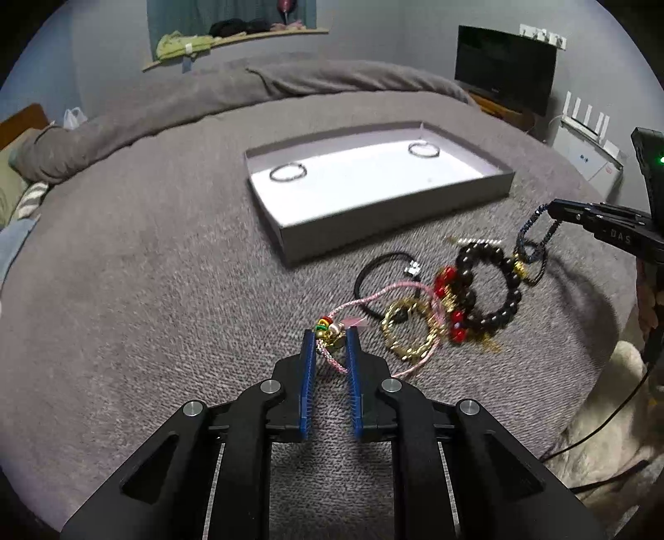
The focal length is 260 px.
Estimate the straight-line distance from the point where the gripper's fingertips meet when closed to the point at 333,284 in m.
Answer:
0.056

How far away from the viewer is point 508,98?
94.1cm

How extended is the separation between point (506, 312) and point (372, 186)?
0.190 meters

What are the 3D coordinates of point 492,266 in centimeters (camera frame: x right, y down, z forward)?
(14.3, -0.7, 19.6)

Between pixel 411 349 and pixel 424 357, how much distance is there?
0.012m

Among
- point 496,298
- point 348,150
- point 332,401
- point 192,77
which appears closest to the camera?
point 332,401

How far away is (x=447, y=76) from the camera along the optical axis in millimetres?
1425

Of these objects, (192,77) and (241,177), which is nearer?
(241,177)

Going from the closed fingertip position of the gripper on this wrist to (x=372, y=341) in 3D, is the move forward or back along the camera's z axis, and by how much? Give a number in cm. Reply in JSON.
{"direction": "forward", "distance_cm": 2.3}

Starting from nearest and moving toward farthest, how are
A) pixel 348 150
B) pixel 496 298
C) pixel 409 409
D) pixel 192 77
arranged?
1. pixel 409 409
2. pixel 496 298
3. pixel 348 150
4. pixel 192 77

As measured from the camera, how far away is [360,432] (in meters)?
0.061

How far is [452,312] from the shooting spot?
0.521 feet

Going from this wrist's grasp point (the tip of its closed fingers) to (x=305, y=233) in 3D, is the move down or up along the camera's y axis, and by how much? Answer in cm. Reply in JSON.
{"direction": "up", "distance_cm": 6.3}

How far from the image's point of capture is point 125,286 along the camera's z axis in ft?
0.644

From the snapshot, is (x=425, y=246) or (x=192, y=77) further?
(x=192, y=77)

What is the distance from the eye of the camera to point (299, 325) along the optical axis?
0.160m

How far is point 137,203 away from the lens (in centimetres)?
30.0

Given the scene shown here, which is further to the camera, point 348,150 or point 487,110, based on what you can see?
point 487,110

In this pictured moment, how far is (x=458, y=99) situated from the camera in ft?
2.398

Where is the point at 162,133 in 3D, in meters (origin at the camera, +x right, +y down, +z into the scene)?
(-0.497, -0.411, 0.544)

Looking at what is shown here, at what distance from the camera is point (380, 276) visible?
183mm

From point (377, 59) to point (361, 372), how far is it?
9.146 ft

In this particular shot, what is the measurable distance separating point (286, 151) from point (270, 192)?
0.258ft

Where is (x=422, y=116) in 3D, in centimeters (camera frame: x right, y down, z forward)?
(20.9, -36.2, 48.3)

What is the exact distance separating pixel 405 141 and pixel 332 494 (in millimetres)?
445

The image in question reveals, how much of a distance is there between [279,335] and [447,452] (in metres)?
0.120

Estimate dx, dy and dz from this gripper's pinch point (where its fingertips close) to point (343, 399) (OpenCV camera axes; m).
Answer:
(0.007, 0.039, 0.008)
